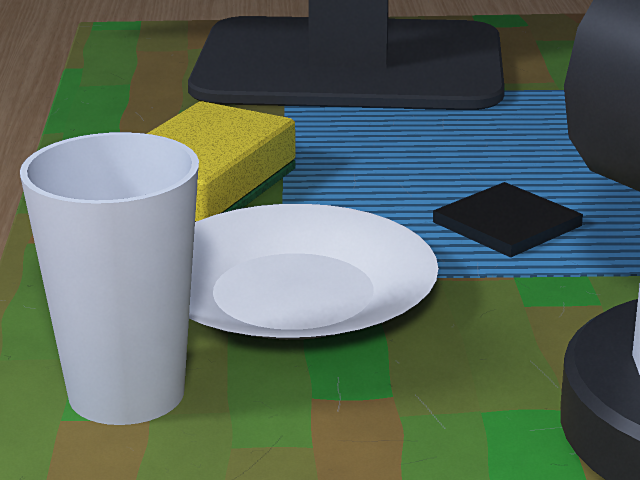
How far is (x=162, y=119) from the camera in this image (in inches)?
39.00

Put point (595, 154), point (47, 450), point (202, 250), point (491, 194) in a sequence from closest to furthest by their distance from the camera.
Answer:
1. point (595, 154)
2. point (47, 450)
3. point (202, 250)
4. point (491, 194)

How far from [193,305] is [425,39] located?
438mm

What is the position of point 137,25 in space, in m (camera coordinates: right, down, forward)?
(-0.145, -0.170, 1.171)

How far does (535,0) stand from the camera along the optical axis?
331.8 cm

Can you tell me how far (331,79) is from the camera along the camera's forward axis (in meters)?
1.026

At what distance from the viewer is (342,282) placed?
2.525 ft

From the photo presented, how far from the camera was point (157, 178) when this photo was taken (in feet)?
2.189

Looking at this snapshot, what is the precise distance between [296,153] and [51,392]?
0.984 ft

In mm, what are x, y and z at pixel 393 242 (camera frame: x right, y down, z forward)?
(39, 1, 788)

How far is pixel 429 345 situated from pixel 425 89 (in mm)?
326

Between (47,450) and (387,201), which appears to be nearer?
(47,450)

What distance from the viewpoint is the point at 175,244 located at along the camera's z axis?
62.7 centimetres

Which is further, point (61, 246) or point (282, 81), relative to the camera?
point (282, 81)

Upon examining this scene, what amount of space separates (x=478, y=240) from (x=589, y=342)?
0.568 ft

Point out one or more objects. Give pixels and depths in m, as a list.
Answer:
- cup (116, 267): 0.616 m
- monitor (350, 60): 1.046 m

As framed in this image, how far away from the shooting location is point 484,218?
83.0cm

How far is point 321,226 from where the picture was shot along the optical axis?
0.810 m
